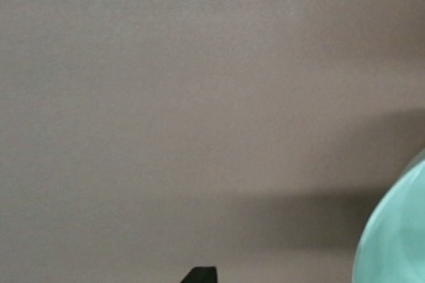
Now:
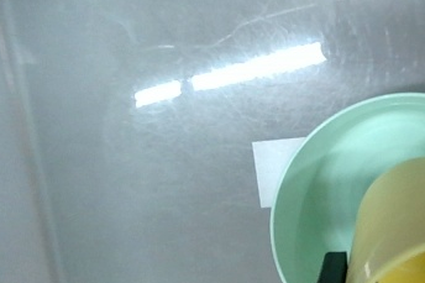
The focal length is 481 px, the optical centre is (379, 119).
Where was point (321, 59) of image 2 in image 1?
out of view
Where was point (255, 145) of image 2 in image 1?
out of view
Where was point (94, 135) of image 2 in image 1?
out of view
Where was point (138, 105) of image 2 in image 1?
out of view
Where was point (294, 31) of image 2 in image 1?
out of view
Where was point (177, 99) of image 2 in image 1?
out of view
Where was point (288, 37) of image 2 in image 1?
out of view
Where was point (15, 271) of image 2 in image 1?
out of view
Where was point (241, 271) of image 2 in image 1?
out of view
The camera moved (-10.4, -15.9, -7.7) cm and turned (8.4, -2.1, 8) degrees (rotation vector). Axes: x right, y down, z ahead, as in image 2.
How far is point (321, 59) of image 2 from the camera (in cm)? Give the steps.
Match in image 1: out of view, so can't triangulate
Estimated depth ≈ 23.9 cm
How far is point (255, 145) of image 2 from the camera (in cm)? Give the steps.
Match in image 1: out of view, so can't triangulate
Estimated depth ≈ 24.7 cm
